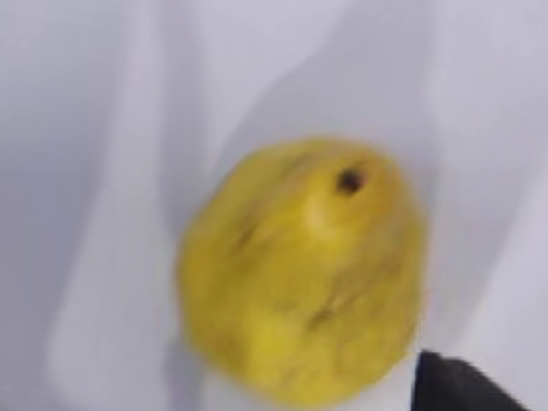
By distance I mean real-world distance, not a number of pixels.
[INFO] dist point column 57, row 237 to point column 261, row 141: 7.9 cm
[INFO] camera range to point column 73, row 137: 33.4 cm
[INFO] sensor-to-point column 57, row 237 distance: 33.1 cm
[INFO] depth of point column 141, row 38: 33.3 cm
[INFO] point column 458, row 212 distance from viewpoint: 30.7 cm
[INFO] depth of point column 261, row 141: 32.2 cm
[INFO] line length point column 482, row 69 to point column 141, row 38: 11.4 cm
